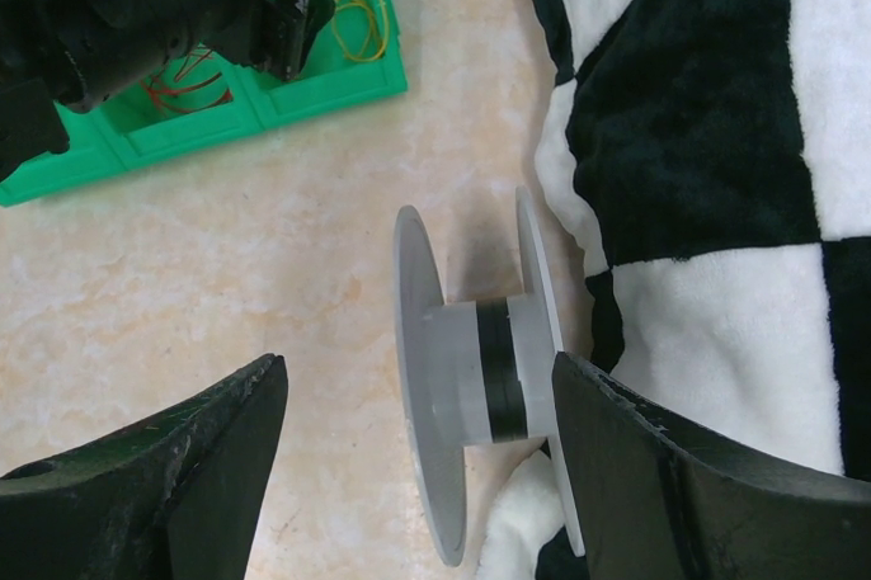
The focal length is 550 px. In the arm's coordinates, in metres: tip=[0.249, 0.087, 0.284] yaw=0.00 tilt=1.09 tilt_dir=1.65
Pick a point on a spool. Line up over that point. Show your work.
Spool: pixel (479, 347)
Going straight down, the gripper lands at: (462, 382)
Gap right in the image ≈ 0.009 m
Gap up in the image ≈ 0.018 m
Image right, in the arm's axes = (cos(yaw), sin(yaw)) = (cos(0.00), sin(0.00)) = (1.000, 0.000)
Image up, in the arm's axes = (-sin(yaw), cos(yaw)) = (0.000, 1.000)
Move = gap right × image right + gap up × image up = 0.009 × (1.000, 0.000) + 0.018 × (0.000, 1.000) = (0.009, 0.018) m
Goal = tip + move = (0.249, 0.087) + (0.009, 0.018) = (0.258, 0.105) m
Distance to move = √(0.009² + 0.018²) = 0.02012 m
Lined up to begin with (within 0.02 m)? 0.02012 ≥ 0.02, so no
